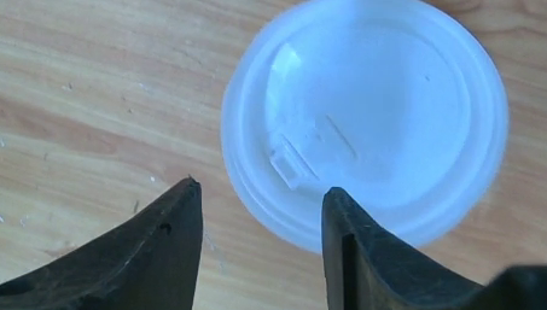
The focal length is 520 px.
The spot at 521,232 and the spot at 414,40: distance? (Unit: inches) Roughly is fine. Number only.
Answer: 4
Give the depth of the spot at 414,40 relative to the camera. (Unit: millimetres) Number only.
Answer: 165
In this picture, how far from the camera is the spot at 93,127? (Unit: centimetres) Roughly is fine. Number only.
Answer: 21
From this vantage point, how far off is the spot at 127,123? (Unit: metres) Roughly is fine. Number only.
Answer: 0.21
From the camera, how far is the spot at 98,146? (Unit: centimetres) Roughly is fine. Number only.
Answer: 22
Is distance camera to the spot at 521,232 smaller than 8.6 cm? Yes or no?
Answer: no
